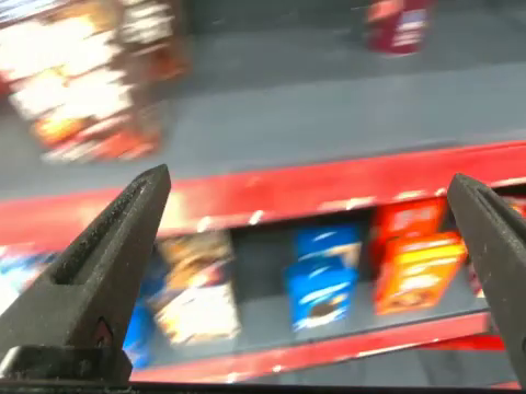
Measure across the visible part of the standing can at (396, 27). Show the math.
True size ~ 6.2 cm
Endpoints: (368, 27), (425, 27)
Apparent size = 425 - 368 = 57 px
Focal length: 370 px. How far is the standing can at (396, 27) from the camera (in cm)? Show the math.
Distance = focal length * true size / apparent size = 370 * 6.2 / 57 = 40.2 cm
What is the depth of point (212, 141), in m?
0.315
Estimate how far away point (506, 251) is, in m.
0.092
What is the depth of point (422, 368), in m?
0.866
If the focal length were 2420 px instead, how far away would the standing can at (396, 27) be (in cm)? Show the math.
Distance = focal length * true size / apparent size = 2420 * 6.2 / 57 = 263.2 cm
